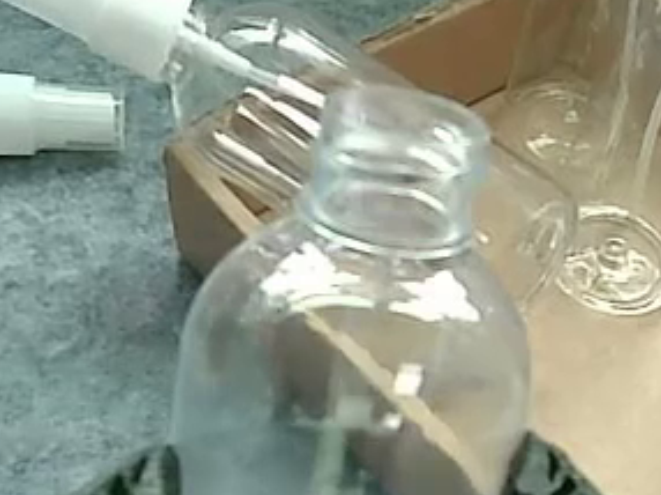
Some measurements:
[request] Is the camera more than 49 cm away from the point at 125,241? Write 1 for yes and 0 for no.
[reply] 0
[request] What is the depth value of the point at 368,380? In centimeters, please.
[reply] 11.3
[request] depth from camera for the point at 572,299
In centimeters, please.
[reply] 27.9
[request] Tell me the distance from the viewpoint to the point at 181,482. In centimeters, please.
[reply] 12.4
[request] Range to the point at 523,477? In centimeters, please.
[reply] 11.9
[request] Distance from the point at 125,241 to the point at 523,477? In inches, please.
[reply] 7.2
